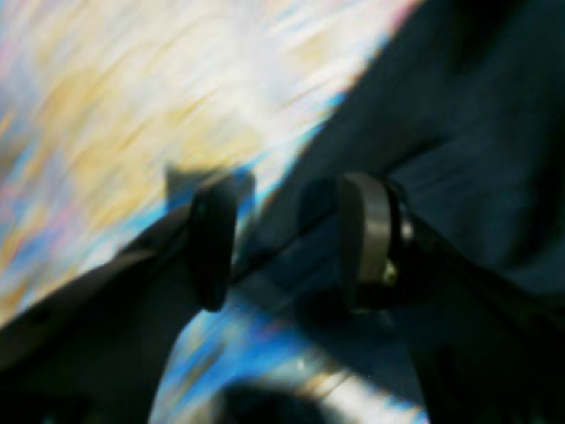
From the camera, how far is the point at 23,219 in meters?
0.154

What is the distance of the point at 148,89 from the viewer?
5.83 inches

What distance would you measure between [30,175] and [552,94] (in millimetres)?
247

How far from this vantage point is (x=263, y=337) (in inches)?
5.89

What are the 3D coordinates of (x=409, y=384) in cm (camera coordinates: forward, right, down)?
(14.6, 6.0, 8.1)

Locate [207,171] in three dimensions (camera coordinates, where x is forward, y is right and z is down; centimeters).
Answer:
(14.9, -3.4, -1.9)

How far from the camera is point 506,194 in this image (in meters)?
0.147

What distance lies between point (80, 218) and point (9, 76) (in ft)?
0.235

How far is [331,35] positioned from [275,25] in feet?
0.082

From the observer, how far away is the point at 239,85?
5.75 inches

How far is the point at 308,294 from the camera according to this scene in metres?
0.148

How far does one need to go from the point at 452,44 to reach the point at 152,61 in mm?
136

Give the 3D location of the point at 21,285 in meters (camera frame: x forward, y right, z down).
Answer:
(0.156, -0.124, 0.035)

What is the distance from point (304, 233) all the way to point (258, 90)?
68mm

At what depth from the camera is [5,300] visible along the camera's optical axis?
157mm

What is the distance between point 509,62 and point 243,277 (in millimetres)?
160

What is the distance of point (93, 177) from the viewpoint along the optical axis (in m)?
0.152

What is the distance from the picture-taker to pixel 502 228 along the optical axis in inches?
5.63
